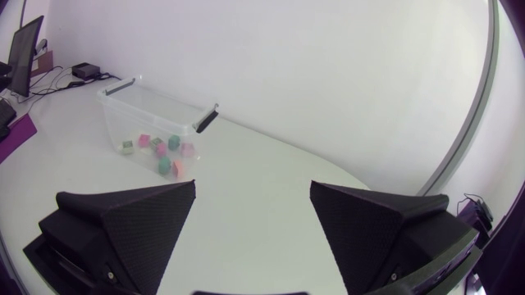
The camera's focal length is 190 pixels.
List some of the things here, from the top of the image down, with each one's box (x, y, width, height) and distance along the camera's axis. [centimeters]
1. clear plastic bin: [98, 76, 120, 104], 33.0 cm
2. pink block: [138, 134, 12, 14], 36.3 cm
3. green block: [168, 135, 12, 16], 33.9 cm
4. green block: [121, 141, 14, 14], 39.9 cm
5. pink block: [157, 143, 10, 15], 36.5 cm
6. pink block: [180, 143, 14, 14], 36.1 cm
7. green block: [158, 157, 13, 18], 40.3 cm
8. pink block: [172, 160, 12, 17], 40.8 cm

